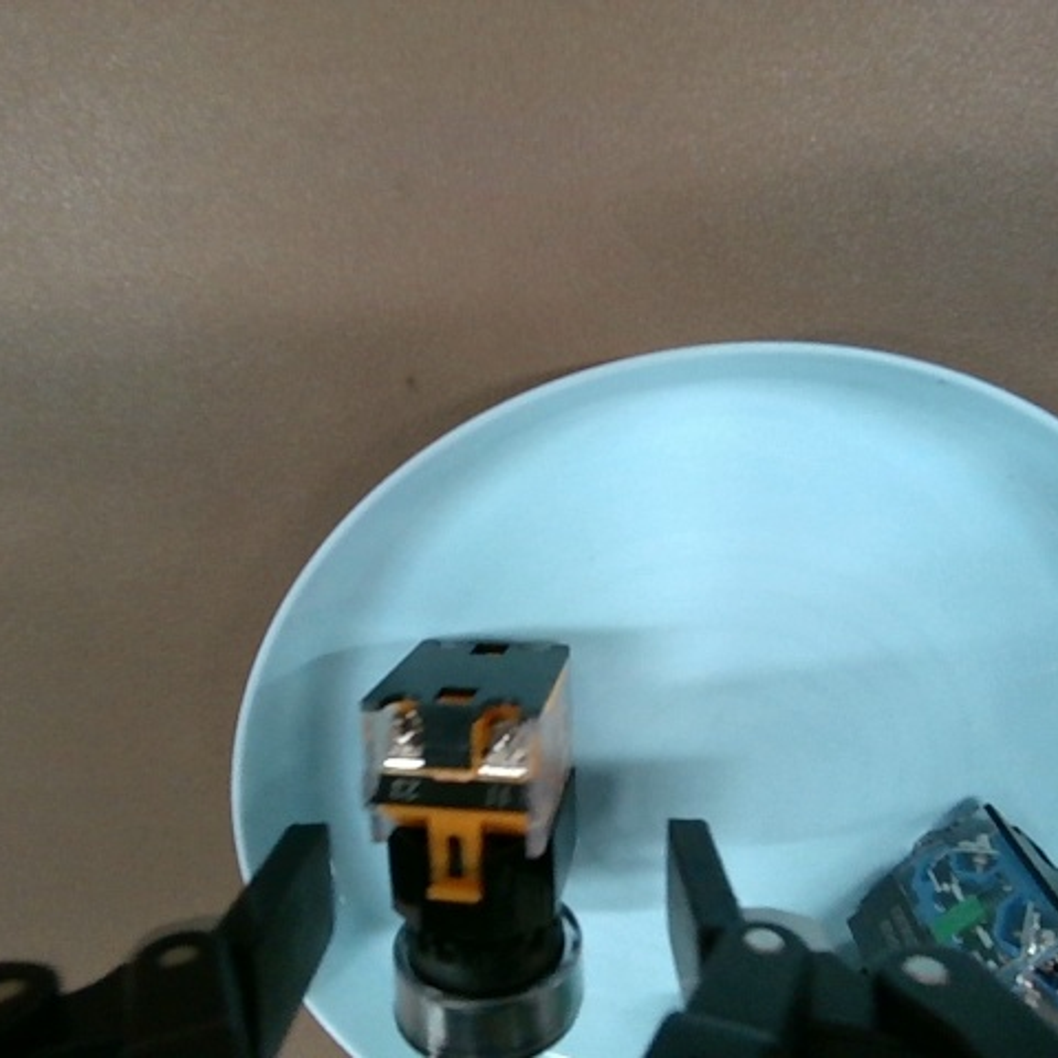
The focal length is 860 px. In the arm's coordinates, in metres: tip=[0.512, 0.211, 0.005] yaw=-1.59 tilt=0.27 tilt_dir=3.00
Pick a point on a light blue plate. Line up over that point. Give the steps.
Light blue plate: at (858, 594)
Going straight down, the gripper lands at: (500, 861)
Gap right in the image ≈ 0.067 m
Gap up in the image ≈ 0.050 m
Image right, in the arm's axes = (cos(yaw), sin(yaw)) = (cos(-1.59), sin(-1.59)) = (-0.019, -1.000)
Image up, in the arm's axes = (-sin(yaw), cos(yaw)) = (1.000, -0.019)
Move = gap right · image right + gap up · image up = 0.067 · (-0.019, -1.000) + 0.050 · (1.000, -0.019) = (0.049, -0.068) m
New position = tip + move = (0.512, 0.211) + (0.049, -0.068) = (0.561, 0.143) m
Distance to move = √(0.049² + (-0.068)²) = 0.084 m
Lined up to begin with (within 0.02 m)? 0.084 ≥ 0.02, so no
